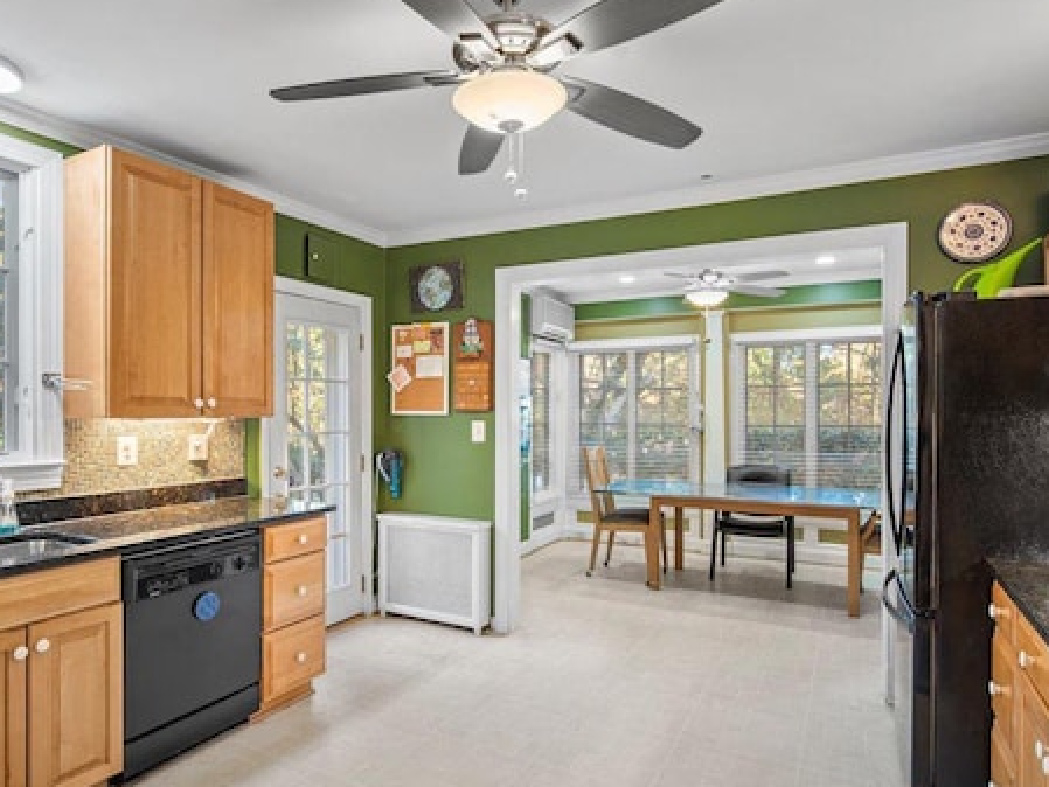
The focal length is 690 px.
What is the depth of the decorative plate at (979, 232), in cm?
297.5
